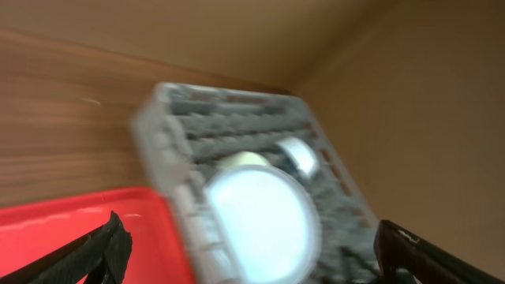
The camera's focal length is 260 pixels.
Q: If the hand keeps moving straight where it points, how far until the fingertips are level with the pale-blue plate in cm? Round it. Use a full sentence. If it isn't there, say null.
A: The gripper's remaining advance to be level with the pale-blue plate is 25 cm.
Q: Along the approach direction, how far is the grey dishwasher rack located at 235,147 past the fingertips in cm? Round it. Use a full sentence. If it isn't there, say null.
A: The axial distance from the jaws to the grey dishwasher rack located at 235,147 is 38 cm.
